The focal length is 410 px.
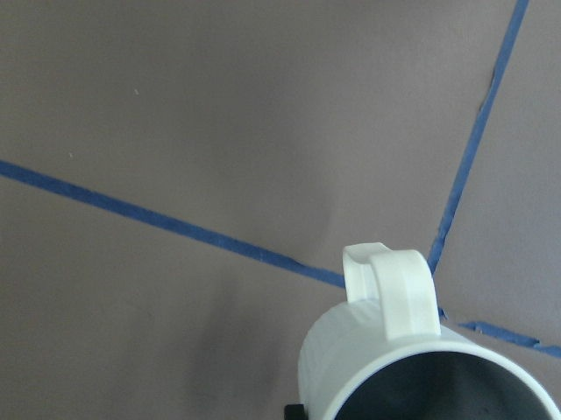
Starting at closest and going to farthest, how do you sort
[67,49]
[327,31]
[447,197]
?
[67,49] < [327,31] < [447,197]

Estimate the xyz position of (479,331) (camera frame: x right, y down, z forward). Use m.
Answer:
(0.171, 0.102, 0.350)

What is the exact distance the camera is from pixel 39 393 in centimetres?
29.8

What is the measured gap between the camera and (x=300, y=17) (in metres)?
0.305

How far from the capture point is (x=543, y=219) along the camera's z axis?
352 millimetres

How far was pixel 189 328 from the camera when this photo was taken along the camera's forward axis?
311 mm

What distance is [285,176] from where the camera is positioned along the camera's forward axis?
31.3cm

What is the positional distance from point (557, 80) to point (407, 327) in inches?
12.85

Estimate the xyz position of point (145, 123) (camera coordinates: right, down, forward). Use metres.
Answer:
(-0.098, -0.064, 0.295)

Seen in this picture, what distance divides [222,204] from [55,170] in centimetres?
11.9

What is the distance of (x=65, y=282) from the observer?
0.295m

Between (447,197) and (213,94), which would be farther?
(447,197)

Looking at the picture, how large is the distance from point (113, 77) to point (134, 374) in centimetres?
22.0

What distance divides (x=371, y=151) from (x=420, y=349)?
0.221m

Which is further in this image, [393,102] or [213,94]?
[393,102]

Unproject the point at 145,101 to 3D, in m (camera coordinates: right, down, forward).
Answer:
(-0.098, -0.080, 0.294)

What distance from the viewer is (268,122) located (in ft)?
1.011

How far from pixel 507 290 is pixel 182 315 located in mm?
273

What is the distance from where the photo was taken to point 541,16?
13.23 inches

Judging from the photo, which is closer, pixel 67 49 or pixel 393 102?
pixel 67 49

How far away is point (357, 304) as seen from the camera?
0.161 metres

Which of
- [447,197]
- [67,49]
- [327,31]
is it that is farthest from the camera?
[447,197]

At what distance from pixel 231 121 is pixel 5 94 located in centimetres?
15.5
